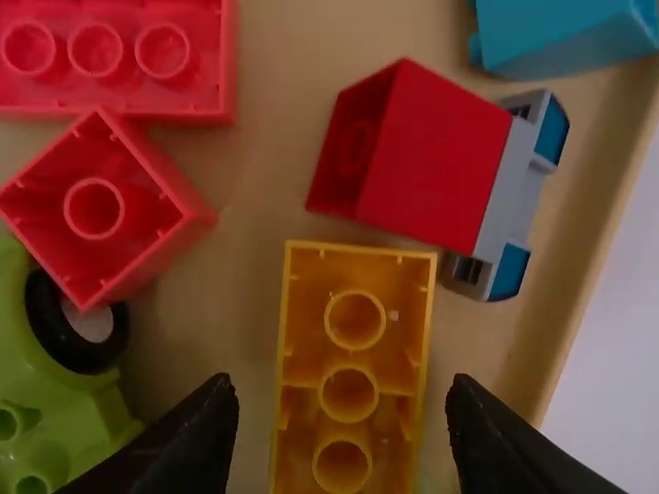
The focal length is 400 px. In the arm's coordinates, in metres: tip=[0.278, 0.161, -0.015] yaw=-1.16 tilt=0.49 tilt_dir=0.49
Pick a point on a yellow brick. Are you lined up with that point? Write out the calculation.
Yellow brick: pixel (355, 355)
Going straight down, the gripper lands at: (340, 396)
Offset right in the picture ≈ 0.004 m
Offset up in the picture ≈ 0.011 m
Picture right, in the arm's axes = (cos(yaw), sin(yaw)) = (cos(-1.16), sin(-1.16)) = (0.399, -0.917)
Picture up, in the arm's axes = (-sin(yaw), cos(yaw)) = (0.917, 0.399)
Move = offset right × picture right + offset up × picture up = 0.004 × (0.399, -0.917) + 0.011 × (0.917, 0.399) = (0.012, 0.001) m
Goal = tip + move = (0.278, 0.161) + (0.012, 0.001) = (0.290, 0.162) m
Length of the move = √(0.012² + 0.001²) = 0.012 m
Lined up (within 0.02 m)? 0.012 < 0.02, so yes
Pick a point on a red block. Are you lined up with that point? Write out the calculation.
Red block: pixel (432, 166)
Going straight down, the gripper lands at: (340, 396)
Offset right in the picture ≈ 0.020 m
Offset up in the picture ≈ 0.051 m
Picture right, in the arm's axes = (cos(yaw), sin(yaw)) = (cos(-1.16), sin(-1.16)) = (0.399, -0.917)
Picture up, in the arm's axes = (-sin(yaw), cos(yaw)) = (0.917, 0.399)
Move = offset right × picture right + offset up × picture up = 0.020 × (0.399, -0.917) + 0.051 × (0.917, 0.399) = (0.055, 0.002) m
Goal = tip + move = (0.278, 0.161) + (0.055, 0.002) = (0.333, 0.163) m
Length of the move = √(0.055² + 0.002²) = 0.055 m
Lined up (within 0.02 m)? 0.055 ≥ 0.02, so no
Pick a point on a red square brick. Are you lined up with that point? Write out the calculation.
Red square brick: pixel (99, 211)
Going straight down, the gripper lands at: (340, 396)
Offset right in the picture ≈ -0.054 m
Offset up in the picture ≈ 0.044 m
Picture right, in the arm's axes = (cos(yaw), sin(yaw)) = (cos(-1.16), sin(-1.16)) = (0.399, -0.917)
Picture up, in the arm's axes = (-sin(yaw), cos(yaw)) = (0.917, 0.399)
Move = offset right × picture right + offset up × picture up = -0.054 × (0.399, -0.917) + 0.044 × (0.917, 0.399) = (0.019, 0.067) m
Goal = tip + move = (0.278, 0.161) + (0.019, 0.067) = (0.297, 0.228) m
Length of the move = √(0.019² + 0.067²) = 0.070 m
Lined up (within 0.02 m)? 0.070 ≥ 0.02, so no
